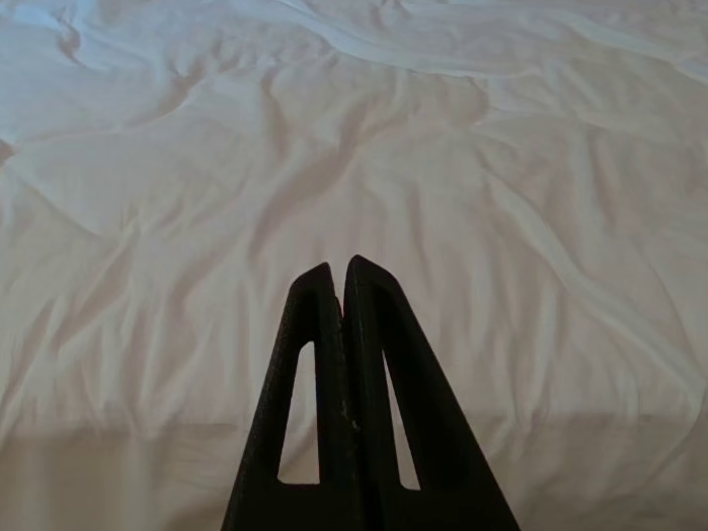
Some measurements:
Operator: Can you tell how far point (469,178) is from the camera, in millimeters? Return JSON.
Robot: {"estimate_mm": 535}
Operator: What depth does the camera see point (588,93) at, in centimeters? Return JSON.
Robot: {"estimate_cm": 66.3}
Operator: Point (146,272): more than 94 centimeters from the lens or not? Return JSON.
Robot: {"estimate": false}
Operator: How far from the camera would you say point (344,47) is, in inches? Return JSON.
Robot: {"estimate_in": 29.5}
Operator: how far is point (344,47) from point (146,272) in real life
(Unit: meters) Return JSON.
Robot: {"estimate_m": 0.420}
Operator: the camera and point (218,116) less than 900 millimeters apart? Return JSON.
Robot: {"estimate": true}
